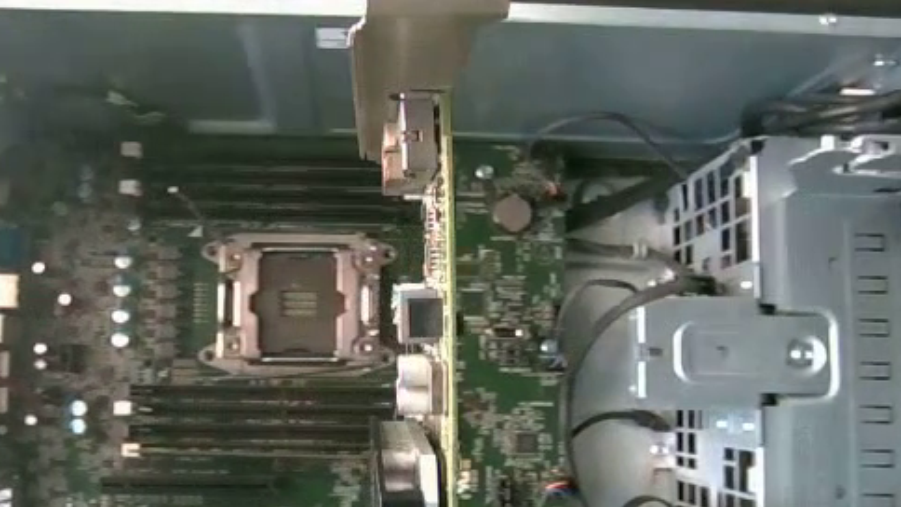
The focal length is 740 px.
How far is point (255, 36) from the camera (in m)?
0.287
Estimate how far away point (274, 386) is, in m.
0.385
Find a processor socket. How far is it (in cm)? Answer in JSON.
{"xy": [300, 293], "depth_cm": 38.9}
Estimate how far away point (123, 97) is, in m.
0.353
